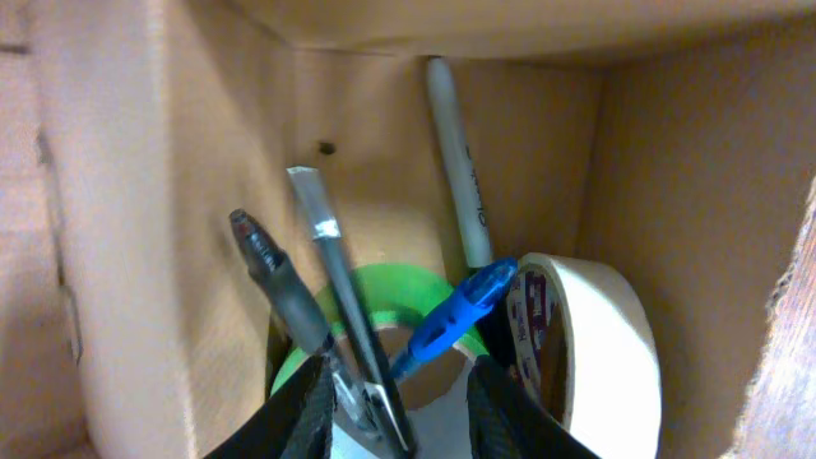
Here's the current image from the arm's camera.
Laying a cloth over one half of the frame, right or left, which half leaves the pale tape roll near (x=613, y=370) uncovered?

Left.

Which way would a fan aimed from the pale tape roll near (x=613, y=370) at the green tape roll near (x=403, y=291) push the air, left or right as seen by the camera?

Left.

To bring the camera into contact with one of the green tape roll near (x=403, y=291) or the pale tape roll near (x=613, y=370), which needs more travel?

The green tape roll.

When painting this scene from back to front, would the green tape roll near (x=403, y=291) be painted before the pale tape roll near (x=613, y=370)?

Yes.

